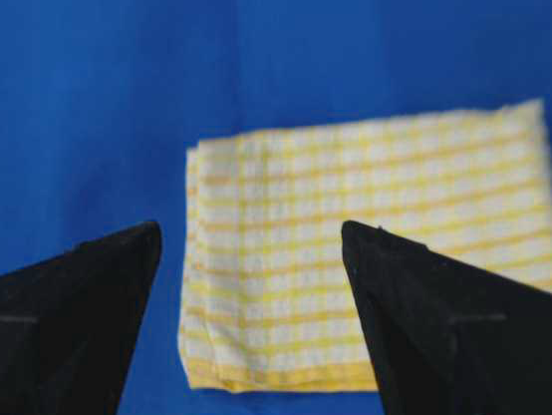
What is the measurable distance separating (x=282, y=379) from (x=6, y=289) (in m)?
0.21

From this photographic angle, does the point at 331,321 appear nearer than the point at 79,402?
No

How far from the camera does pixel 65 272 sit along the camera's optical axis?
10.5 centimetres

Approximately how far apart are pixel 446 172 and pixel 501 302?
0.793 feet

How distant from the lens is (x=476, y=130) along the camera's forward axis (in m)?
0.33

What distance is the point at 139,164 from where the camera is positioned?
14.93 inches

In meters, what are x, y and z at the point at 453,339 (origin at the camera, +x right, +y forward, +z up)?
(0.025, 0.092, -0.019)

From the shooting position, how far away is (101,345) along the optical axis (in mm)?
123

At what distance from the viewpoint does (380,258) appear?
12.5cm

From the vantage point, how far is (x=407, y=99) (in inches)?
14.64

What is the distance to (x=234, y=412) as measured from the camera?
0.988 ft

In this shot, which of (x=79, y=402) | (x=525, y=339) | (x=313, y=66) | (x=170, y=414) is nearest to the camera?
(x=525, y=339)

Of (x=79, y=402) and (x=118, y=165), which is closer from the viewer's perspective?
(x=79, y=402)

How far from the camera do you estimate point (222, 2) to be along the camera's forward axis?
1.423 ft

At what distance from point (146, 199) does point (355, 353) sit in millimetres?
148

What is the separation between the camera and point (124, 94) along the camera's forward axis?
40.7 cm

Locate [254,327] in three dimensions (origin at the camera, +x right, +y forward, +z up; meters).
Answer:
(-0.010, 0.307, -0.057)

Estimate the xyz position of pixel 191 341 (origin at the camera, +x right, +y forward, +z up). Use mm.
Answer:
(-39, 301, -63)

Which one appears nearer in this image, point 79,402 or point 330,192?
point 79,402

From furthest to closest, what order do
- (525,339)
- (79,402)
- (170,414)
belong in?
(170,414), (79,402), (525,339)

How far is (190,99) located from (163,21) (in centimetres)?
7.2

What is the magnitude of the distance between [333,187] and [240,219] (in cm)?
5.1

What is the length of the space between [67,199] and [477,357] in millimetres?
327
